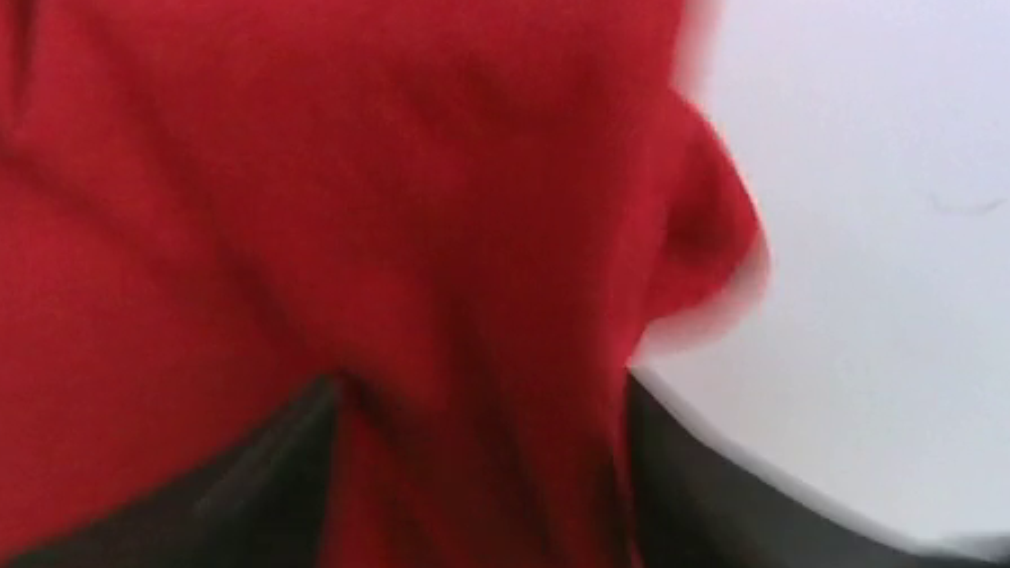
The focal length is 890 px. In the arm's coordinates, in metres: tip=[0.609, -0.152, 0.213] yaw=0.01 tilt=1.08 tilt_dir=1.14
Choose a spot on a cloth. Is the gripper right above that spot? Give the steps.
Cloth: at (116, 188)
Where the gripper would land: (475, 387)
Offset right in the image ≈ -0.047 m
Offset up in the image ≈ 0.035 m
Image right, in the arm's axes = (cos(yaw), sin(yaw)) = (cos(0.01), sin(0.01)) = (1.000, 0.010)
Image up, in the arm's axes = (-sin(yaw), cos(yaw)) = (-0.010, 1.000)
Move = offset right × image right + offset up × image up = -0.047 × (1.000, 0.010) + 0.035 × (-0.010, 1.000) = (-0.047, 0.035) m
New position = tip + move = (0.609, -0.152) + (-0.047, 0.035) = (0.562, -0.117) m
Length of the move = √((-0.047)² + 0.035²) = 0.059 m
Lined up (within 0.02 m)? 0.059 ≥ 0.02, so no
